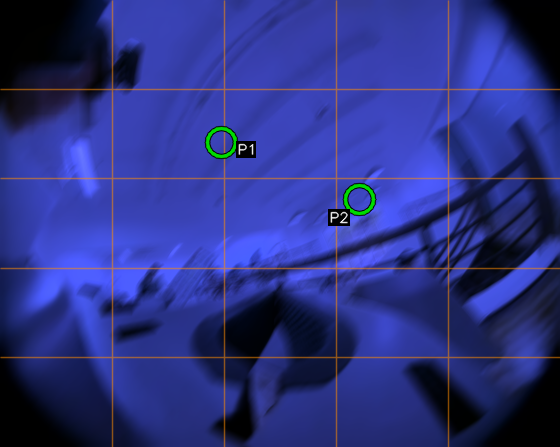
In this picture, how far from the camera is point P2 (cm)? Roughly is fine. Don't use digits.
seven hundred twenty-one centimetres
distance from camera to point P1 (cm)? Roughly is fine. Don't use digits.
two hundred seventy-eight centimetres
